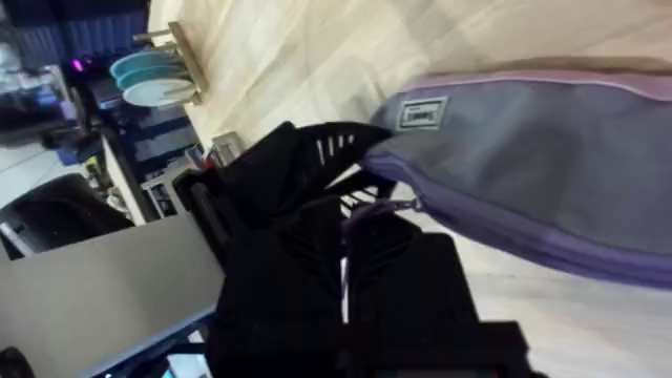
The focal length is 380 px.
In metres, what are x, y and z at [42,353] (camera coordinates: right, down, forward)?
(-0.119, 0.068, 0.153)

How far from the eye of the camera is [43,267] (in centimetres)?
16.6

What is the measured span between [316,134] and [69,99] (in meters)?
5.588

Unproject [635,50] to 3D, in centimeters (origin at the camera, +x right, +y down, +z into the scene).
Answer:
(14.3, -6.4, 18.5)

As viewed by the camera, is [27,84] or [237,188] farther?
[27,84]

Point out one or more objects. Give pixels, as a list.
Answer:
- bag [525, 158]

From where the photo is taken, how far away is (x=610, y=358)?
0.258m

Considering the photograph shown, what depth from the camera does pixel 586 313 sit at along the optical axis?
0.850ft

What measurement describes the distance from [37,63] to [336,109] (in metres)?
4.145

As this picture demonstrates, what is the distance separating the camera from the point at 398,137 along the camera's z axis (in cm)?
22.7

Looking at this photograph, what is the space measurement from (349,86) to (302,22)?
0.277ft

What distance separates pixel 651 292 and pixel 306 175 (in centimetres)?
21.1

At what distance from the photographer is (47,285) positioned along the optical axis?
0.164 metres

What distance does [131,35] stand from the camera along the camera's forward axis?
3551 millimetres

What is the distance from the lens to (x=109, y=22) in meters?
3.295

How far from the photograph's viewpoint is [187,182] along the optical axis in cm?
22.2

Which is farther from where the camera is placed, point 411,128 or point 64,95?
point 64,95
